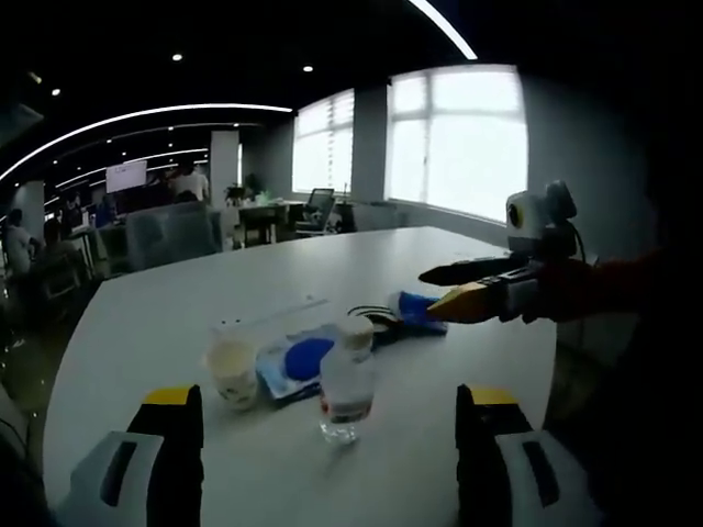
### What's the depth to the surface at (301,349)? I need it in centimeters. Reply in plain English.
About 39.5 centimetres.

### Estimate depth: the surface at (495,199). I need it in centimeters. Reply in plain English.
181.4 centimetres or so.

### Depth of the surface at (361,282) from the viewer? I need it in centimeters. Reply in plain English.
Close to 68.8 centimetres.

### How far back from the lens is the surface at (346,125)? I need it in centimeters. Reply in plain English.
It's about 319.3 centimetres away.

